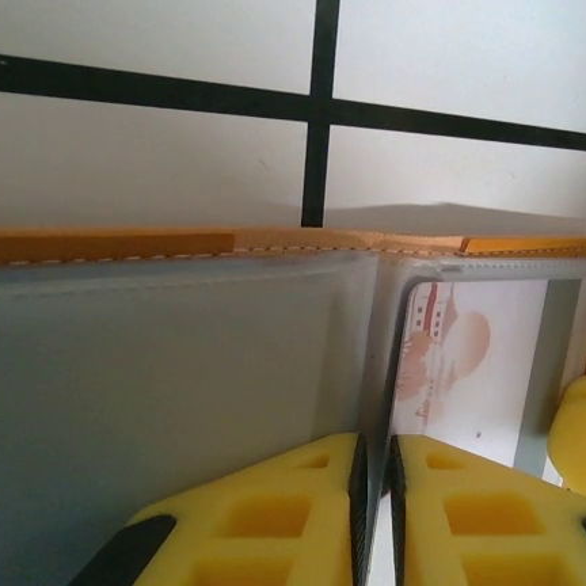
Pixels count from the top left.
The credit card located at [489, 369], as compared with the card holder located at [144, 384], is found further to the right in the image.
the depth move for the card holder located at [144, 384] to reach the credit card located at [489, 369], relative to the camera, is farther
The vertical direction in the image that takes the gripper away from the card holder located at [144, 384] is down.
